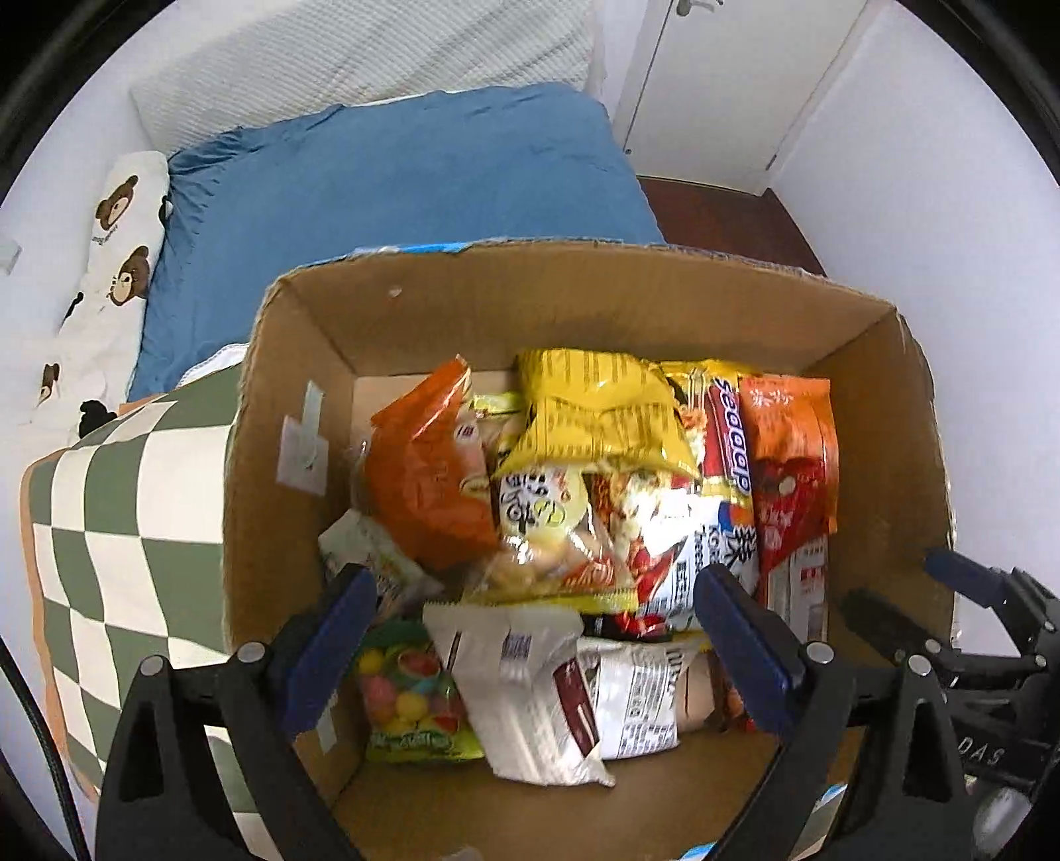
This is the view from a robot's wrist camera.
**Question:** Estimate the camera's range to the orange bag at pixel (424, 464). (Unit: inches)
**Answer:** 6.6in

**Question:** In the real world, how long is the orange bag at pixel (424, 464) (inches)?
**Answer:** 3.4in

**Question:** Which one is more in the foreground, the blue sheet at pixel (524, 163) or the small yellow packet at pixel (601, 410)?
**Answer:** the small yellow packet

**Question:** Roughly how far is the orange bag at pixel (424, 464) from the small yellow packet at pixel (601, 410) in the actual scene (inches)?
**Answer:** 3.1in

